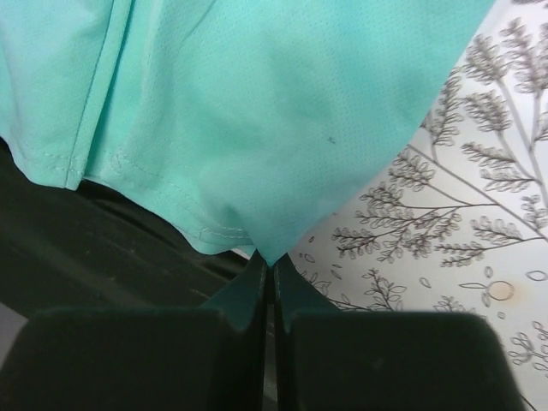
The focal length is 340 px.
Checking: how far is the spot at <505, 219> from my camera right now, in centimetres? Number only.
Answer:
12.3
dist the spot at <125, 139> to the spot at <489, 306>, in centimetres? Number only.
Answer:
16.5
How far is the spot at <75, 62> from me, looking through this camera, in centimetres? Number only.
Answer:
13.3
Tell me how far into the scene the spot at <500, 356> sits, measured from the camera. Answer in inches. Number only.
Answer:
1.2
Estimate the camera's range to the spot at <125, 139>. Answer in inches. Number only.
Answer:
5.5
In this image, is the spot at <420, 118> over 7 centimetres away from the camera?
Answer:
Yes.
